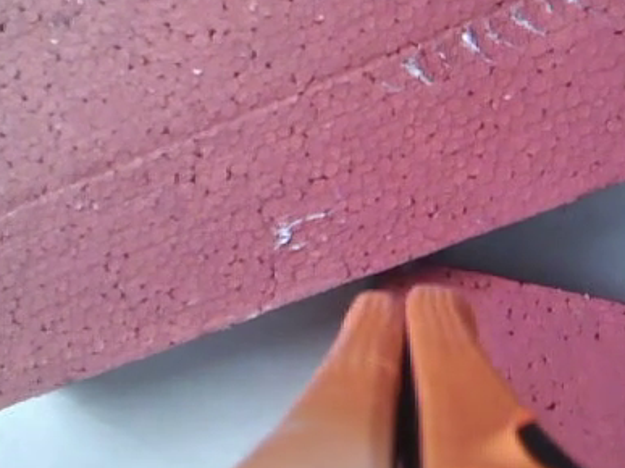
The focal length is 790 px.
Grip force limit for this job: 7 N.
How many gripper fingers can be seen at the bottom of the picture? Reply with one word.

Two

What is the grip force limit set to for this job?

7 N

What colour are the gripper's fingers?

The gripper's fingers are orange.

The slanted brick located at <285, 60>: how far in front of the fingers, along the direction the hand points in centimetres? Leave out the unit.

8.7

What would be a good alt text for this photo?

A close-up of gripper fingertips beside speckled foam pieces on a pale surface.

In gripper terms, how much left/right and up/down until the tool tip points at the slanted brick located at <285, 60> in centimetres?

left by 2.9 and up by 2.2

